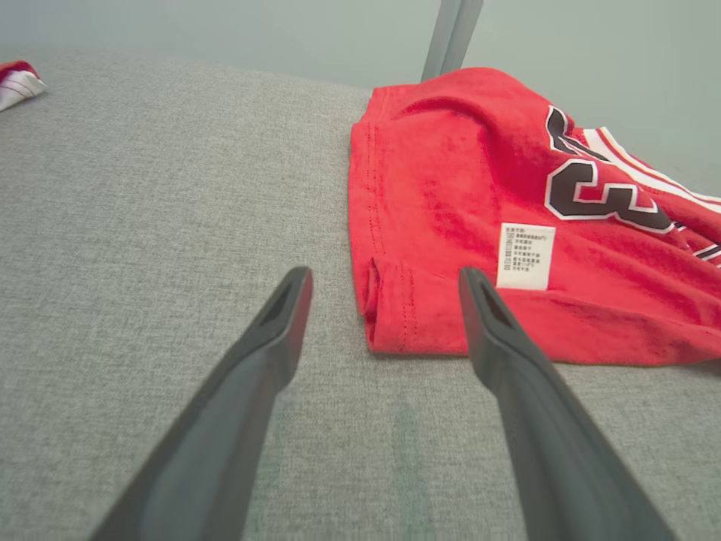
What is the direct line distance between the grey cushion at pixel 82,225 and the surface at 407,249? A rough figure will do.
158mm
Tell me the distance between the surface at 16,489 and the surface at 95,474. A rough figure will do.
22mm
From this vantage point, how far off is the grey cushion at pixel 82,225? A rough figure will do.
174mm
